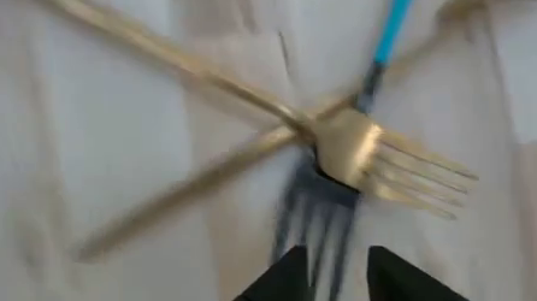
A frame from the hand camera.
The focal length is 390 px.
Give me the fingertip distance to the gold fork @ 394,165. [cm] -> about 6.4 cm
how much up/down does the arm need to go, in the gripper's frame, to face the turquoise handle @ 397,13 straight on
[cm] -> up: 7.0 cm
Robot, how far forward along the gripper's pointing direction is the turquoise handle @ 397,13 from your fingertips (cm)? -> about 8.3 cm
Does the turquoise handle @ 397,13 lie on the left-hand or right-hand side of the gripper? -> right
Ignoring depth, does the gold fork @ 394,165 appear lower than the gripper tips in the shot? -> no
